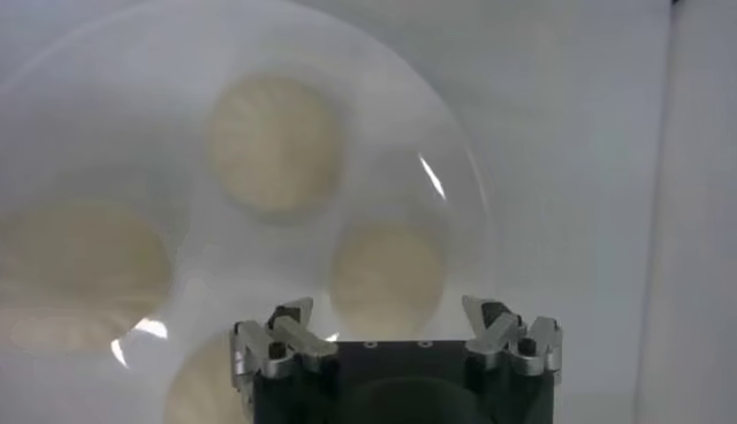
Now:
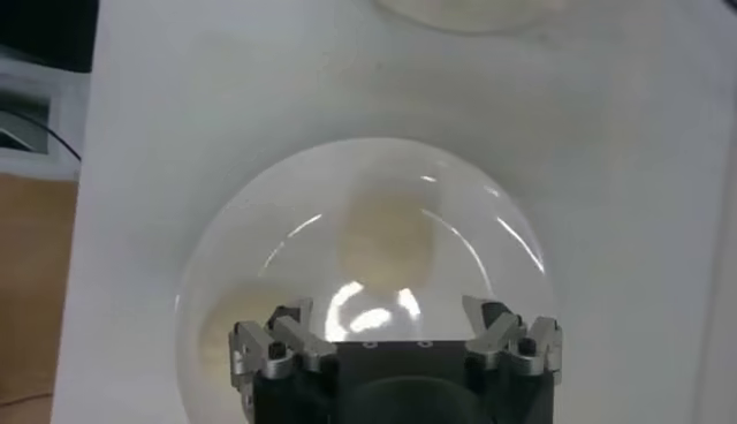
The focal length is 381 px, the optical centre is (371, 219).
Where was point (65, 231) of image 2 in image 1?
out of view
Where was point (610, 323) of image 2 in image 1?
[555, 252]
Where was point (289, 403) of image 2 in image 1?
on the gripper
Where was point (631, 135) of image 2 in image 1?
[570, 36]
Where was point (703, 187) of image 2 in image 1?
[643, 101]
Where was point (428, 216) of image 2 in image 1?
[334, 112]
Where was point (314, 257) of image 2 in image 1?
[176, 161]
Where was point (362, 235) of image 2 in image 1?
[244, 134]
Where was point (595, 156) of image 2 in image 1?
[532, 56]
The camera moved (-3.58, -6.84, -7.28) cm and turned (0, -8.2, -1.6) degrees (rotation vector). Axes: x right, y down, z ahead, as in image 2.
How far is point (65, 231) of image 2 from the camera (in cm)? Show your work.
Match in image 1: out of view, so can't triangulate
Depth by eye ~ 92.7 cm
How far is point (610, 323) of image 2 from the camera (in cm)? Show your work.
Match in image 1: (555, 252)
Lens distortion: small
With the camera's turn undone = (555, 252) rotated by (0, 8.2, 1.6) degrees = (627, 261)
Disparity in y = 261 - 323 = -62 px
Pixels from centre = 261 - 219 = 42 px
Depth = (focal length * move down - pixels from centre * move ahead) / disparity = (381 * (-6.84) - 42 * (-7.28)) / (-62) = (-2606.04 - (-305.76)) / (-62) = -2300.28 / (-62) = 37.1 cm
